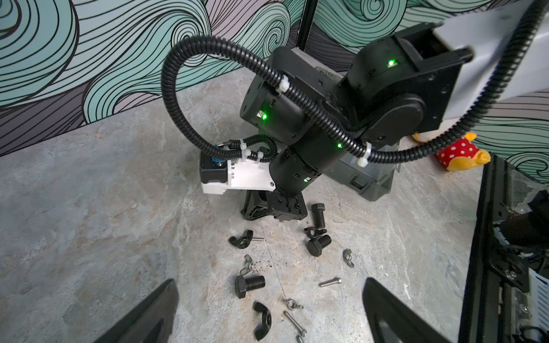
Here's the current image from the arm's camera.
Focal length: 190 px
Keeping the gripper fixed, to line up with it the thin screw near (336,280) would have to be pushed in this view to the left.
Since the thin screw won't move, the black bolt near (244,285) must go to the right in the image to meet it.
